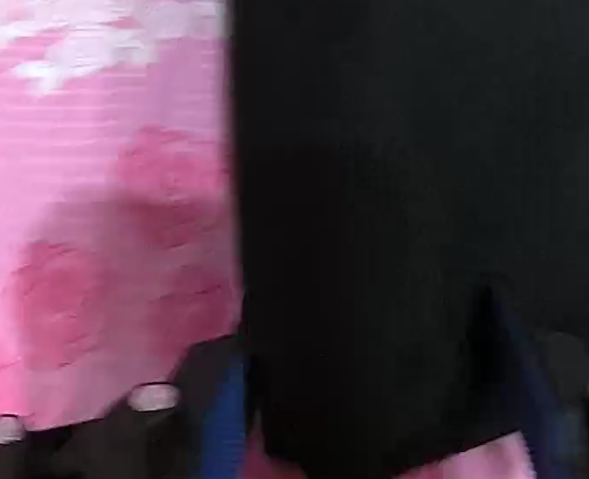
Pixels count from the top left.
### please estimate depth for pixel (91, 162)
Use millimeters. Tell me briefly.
From the lens, pixel (91, 162) is about 157mm away.

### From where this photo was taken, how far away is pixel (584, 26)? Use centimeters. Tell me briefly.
Pixel (584, 26) appears at a camera distance of 14.3cm.

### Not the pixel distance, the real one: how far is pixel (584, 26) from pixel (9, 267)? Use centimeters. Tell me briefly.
The Euclidean distance from pixel (584, 26) to pixel (9, 267) measures 19.4cm.

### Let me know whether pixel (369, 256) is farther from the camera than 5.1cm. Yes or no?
yes

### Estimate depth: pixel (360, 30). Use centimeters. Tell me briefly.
Along the camera's viewing axis, pixel (360, 30) is 13.4cm out.

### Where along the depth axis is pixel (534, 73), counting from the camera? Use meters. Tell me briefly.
From where the picture was taken, pixel (534, 73) is about 0.139m away.

